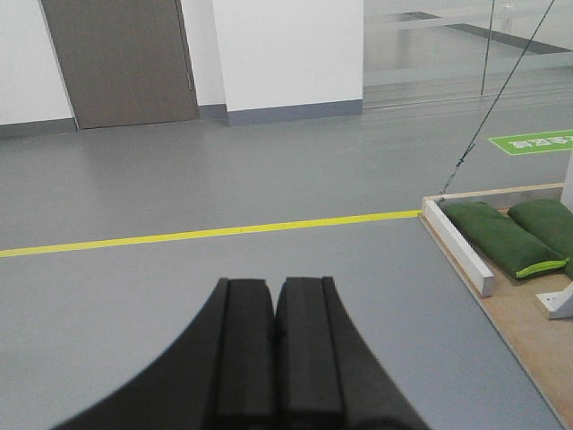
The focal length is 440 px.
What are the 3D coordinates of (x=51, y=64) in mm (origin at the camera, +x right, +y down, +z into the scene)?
(-1560, -900, 3112)

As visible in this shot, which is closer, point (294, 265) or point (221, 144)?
point (294, 265)

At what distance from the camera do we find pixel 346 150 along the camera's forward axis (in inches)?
99.60

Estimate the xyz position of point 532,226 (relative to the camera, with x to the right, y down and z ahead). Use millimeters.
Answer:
(902, 113, 1567)

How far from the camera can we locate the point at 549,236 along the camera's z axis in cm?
149.5

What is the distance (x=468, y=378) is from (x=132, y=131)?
8.951ft

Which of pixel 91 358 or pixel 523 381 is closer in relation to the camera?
pixel 523 381

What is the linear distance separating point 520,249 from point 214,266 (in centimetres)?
103.0

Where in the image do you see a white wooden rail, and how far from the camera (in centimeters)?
(457,246), 149.4 centimeters

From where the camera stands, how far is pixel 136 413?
7.7 centimetres

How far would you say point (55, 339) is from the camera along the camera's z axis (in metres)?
1.37

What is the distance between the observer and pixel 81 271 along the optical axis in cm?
168.6

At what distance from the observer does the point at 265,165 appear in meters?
2.44

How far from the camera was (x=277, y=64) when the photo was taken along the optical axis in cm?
292.5

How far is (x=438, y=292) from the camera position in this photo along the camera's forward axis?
140.6cm

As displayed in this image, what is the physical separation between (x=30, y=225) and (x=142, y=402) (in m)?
2.27

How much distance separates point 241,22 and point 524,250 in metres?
2.14

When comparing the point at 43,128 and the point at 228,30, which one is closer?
the point at 228,30

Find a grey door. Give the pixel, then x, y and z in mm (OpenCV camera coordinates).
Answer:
(122, 58), at (-1070, -946, 3114)
